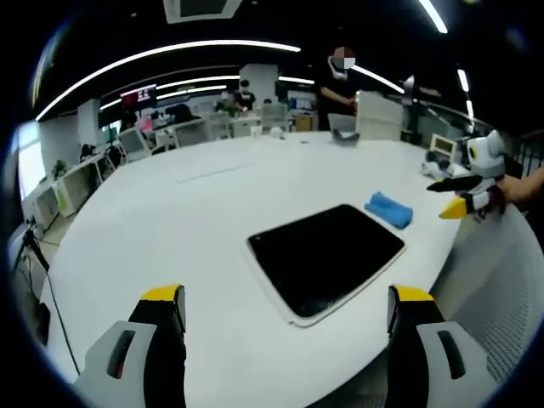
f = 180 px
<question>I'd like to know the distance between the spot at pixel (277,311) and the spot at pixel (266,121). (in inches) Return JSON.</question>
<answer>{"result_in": 125}</answer>
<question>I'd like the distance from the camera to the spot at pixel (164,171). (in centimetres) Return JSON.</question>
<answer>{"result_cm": 60}</answer>
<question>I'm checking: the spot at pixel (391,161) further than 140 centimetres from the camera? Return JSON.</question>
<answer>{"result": false}</answer>
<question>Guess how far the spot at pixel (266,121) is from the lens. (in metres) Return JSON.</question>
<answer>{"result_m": 2.91}</answer>
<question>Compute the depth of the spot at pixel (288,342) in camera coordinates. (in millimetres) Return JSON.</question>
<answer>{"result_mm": 146}</answer>
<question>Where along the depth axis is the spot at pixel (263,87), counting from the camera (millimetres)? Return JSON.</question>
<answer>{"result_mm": 4526}</answer>
